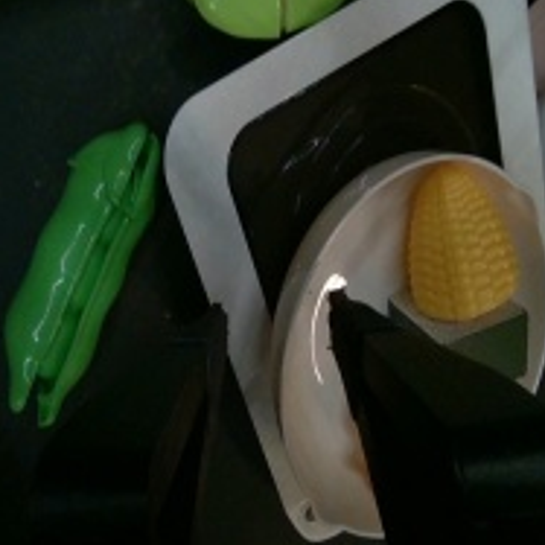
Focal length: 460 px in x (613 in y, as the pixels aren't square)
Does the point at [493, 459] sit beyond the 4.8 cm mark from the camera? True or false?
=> True
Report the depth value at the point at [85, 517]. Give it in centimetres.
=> 7.0
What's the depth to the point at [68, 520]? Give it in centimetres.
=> 7.0
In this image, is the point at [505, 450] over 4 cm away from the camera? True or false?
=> True
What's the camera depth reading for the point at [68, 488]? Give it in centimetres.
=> 7.0
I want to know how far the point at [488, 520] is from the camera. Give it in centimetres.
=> 7.4
